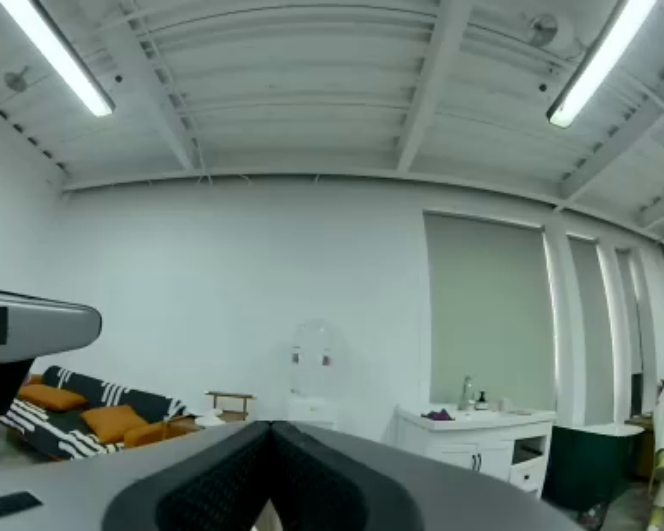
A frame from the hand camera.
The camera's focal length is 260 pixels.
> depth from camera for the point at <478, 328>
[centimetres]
217.3cm, roughly.
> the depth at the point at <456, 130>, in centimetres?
Approximately 211.6cm.
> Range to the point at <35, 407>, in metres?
I'd estimate 0.975m.
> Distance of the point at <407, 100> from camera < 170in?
yes
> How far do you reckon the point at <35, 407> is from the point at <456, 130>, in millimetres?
~4051mm
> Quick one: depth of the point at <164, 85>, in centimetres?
It's 159.5cm away.
